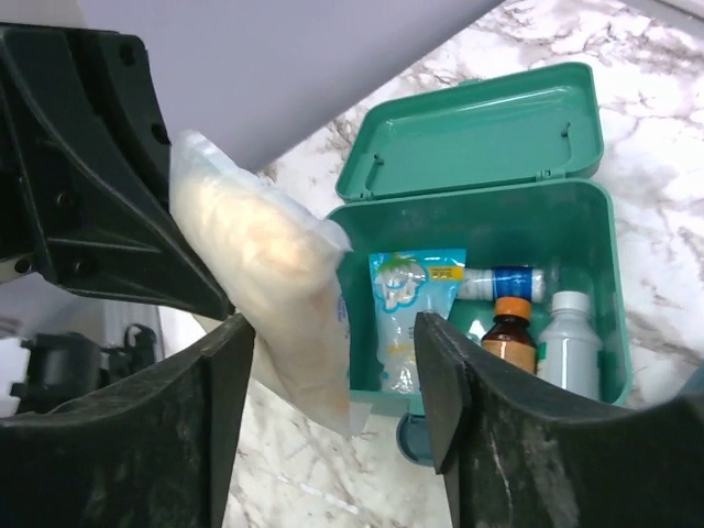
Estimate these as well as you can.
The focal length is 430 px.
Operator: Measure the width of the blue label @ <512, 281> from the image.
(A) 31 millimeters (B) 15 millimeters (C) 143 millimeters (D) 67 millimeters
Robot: A
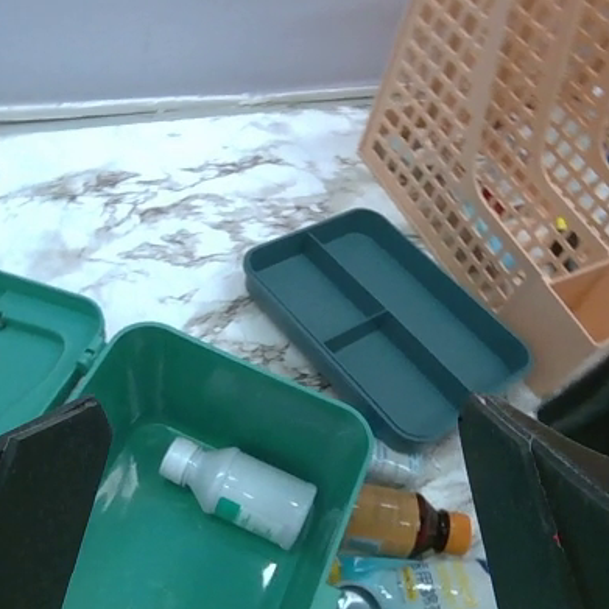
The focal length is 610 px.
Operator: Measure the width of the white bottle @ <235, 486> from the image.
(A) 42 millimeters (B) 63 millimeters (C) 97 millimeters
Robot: A
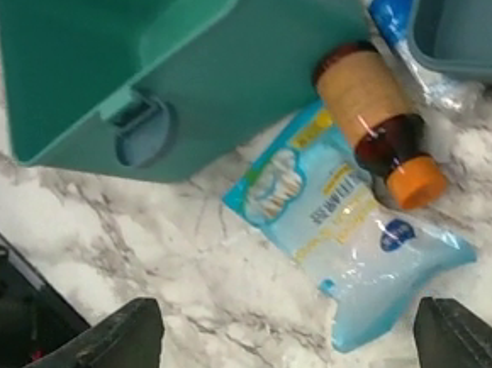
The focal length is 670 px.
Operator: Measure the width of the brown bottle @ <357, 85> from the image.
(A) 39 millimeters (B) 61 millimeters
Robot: A
